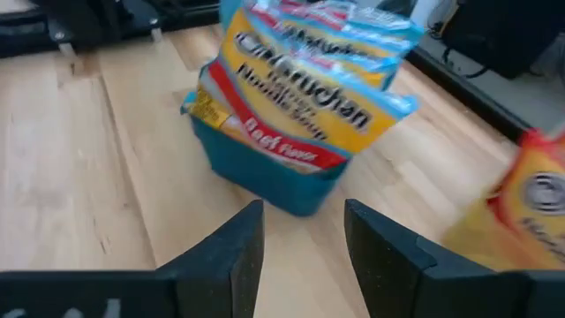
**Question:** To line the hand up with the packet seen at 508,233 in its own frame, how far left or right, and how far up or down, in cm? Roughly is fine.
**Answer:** 14 right / 5 down

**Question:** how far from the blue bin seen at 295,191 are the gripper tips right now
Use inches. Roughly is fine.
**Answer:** 4

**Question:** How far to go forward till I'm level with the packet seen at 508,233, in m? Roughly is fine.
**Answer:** 0.06

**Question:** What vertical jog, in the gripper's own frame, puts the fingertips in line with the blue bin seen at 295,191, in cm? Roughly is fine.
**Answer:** 4 down

